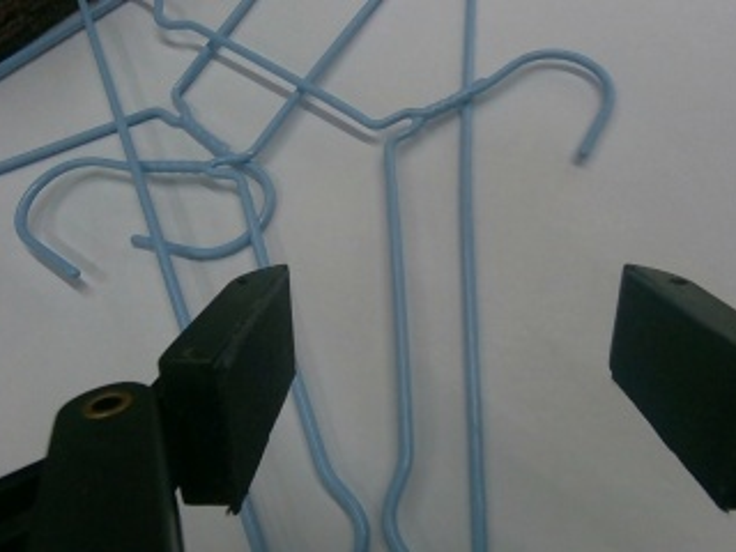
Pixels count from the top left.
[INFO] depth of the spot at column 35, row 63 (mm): 288
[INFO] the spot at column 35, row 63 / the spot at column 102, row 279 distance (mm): 159
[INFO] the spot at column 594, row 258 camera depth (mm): 175
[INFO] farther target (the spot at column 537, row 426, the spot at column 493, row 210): spot at column 493, row 210
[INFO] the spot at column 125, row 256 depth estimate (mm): 215
